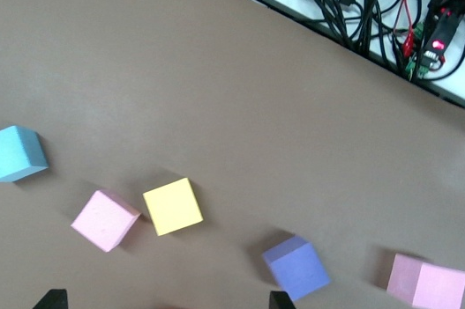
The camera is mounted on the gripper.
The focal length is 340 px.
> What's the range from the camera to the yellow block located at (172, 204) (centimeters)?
44.9 centimeters.
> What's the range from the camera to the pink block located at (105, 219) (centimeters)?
45.2 centimeters.
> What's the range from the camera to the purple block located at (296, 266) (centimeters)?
45.1 centimeters.
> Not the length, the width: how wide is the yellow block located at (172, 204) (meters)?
0.064 meters.
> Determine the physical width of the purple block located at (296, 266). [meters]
0.064 meters.
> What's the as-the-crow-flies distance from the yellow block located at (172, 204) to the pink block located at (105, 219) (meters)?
0.091 meters.
